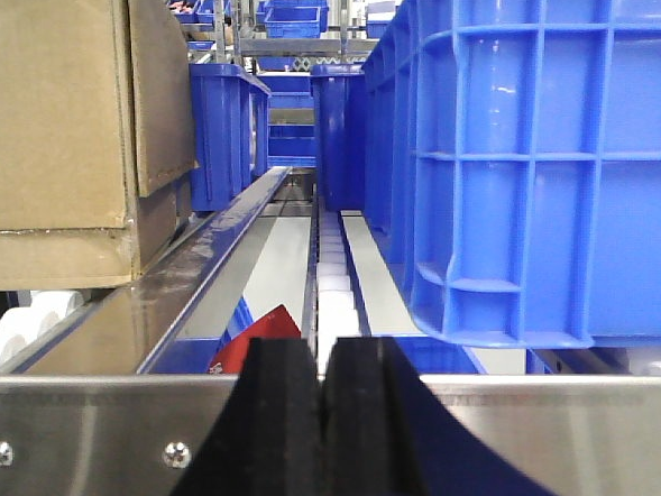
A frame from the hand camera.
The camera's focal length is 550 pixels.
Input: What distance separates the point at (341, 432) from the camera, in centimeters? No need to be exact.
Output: 8 cm
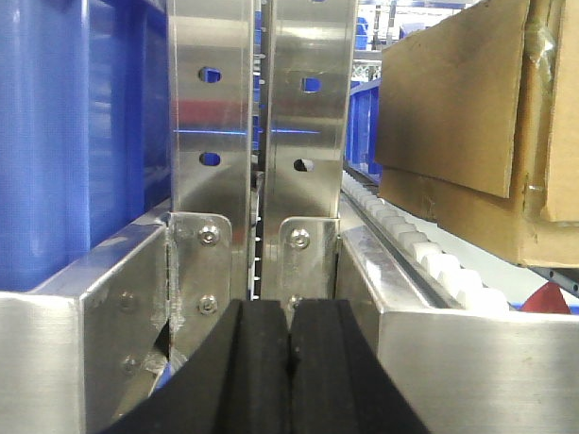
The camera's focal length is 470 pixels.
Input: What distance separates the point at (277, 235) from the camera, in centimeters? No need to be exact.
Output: 29 cm
